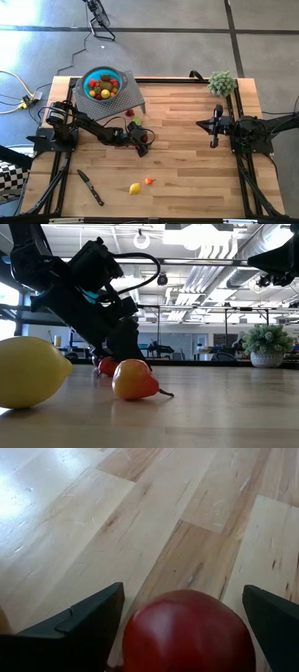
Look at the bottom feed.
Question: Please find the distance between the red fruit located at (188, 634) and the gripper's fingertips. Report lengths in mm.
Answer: 37

